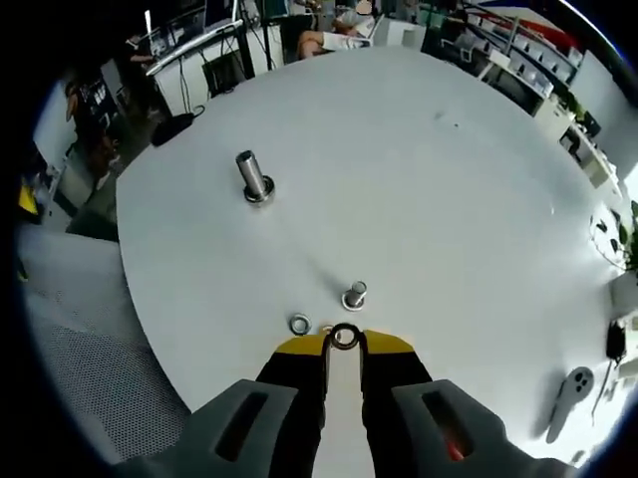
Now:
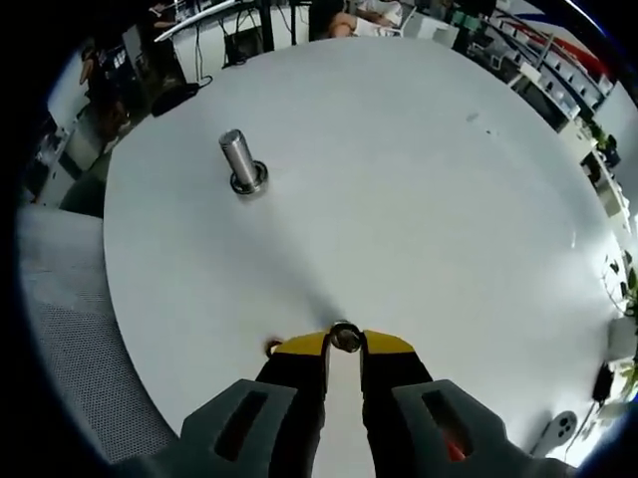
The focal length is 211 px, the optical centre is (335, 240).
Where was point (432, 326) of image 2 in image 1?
[431, 298]
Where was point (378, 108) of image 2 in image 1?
[360, 121]
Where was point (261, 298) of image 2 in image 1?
[280, 291]
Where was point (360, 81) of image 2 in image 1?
[342, 98]
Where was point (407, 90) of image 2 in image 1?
[384, 101]
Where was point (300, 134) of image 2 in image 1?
[296, 152]
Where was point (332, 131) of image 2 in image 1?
[323, 147]
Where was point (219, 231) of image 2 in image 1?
[236, 239]
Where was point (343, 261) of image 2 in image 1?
[347, 252]
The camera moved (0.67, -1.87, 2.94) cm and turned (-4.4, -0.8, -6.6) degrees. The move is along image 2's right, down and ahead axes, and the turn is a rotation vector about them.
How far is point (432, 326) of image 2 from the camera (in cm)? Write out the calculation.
In image 1: (431, 298)
Lens distortion: too large to triangulate
Depth by eye ≈ 14.5 cm
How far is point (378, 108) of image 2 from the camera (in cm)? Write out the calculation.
In image 1: (360, 121)
Lens distortion: too large to triangulate
Depth by eye ≈ 23.6 cm
